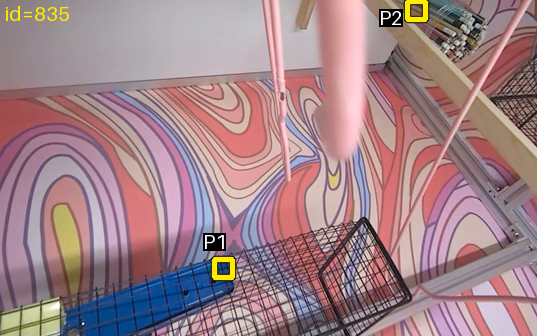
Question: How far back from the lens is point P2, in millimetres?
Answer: 588 millimeters

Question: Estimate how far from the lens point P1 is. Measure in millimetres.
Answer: 337 millimeters

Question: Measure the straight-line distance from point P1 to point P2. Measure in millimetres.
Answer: 507 millimeters

